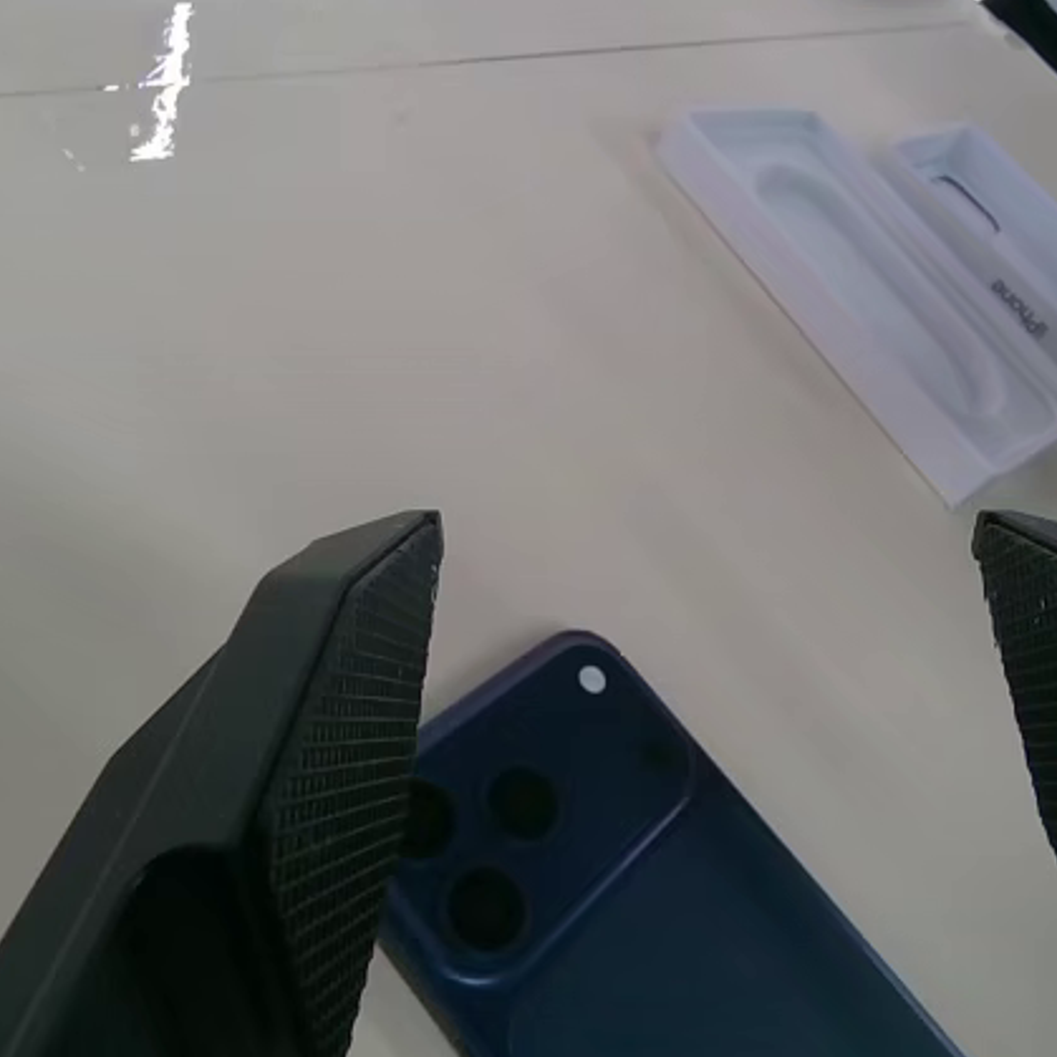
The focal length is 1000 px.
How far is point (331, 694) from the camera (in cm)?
7.1
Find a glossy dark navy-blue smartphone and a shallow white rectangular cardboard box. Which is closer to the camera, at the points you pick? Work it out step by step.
Glossy dark navy-blue smartphone: at (596, 906), depth ≈ 18.3 cm
Shallow white rectangular cardboard box: at (942, 367), depth ≈ 36.9 cm
Depths: 18.3 < 36.9
Closer to the camera: glossy dark navy-blue smartphone
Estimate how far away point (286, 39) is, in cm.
30.1
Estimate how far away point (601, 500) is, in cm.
25.0
